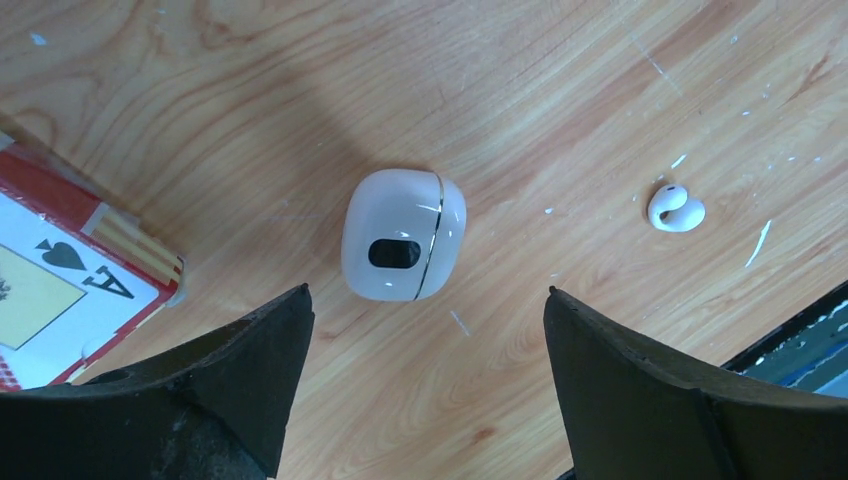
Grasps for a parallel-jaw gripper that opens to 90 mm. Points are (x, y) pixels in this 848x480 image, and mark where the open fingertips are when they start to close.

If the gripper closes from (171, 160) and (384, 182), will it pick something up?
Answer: No

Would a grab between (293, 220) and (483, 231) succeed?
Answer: Yes

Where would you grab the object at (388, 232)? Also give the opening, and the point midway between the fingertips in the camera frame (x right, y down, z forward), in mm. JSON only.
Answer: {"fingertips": [[312, 216], [469, 233]], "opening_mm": 65, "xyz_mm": [-14, -7, 171]}

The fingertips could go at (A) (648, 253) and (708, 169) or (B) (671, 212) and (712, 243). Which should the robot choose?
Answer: A

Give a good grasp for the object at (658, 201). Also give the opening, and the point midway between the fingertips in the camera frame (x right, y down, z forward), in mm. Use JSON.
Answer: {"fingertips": [[640, 168], [702, 226]], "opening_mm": 67, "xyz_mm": [121, -22, 216]}

